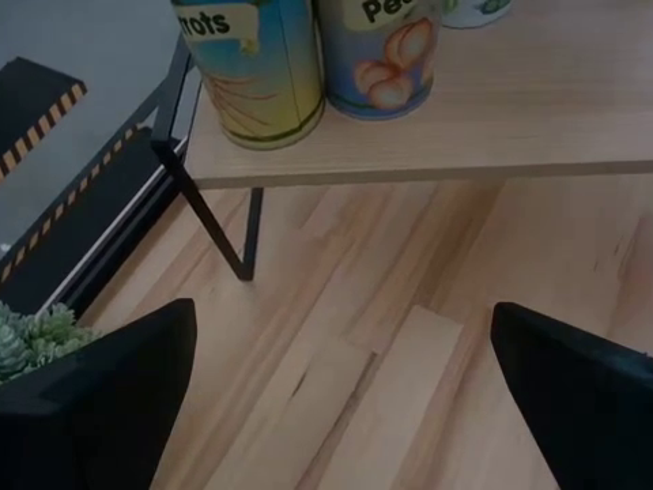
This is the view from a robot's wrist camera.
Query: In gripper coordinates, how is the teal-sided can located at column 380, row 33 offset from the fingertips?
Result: 2.1 cm right / 8.1 cm up / 13.6 cm forward
